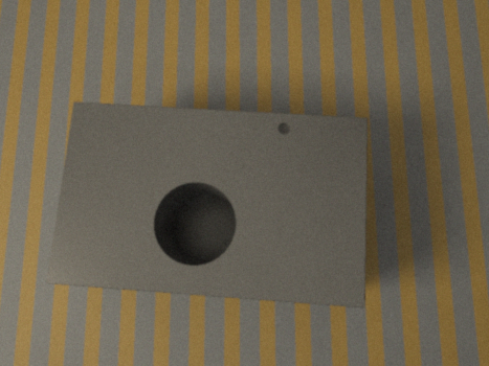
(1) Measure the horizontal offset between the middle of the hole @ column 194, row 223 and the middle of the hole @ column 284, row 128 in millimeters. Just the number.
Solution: 86
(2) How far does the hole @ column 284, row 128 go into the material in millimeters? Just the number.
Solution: 4
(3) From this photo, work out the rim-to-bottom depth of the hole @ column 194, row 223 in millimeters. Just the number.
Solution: 74
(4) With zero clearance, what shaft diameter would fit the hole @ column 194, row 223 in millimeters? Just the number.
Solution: 54
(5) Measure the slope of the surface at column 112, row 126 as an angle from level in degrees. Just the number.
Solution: 0
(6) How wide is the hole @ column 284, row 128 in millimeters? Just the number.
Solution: 8
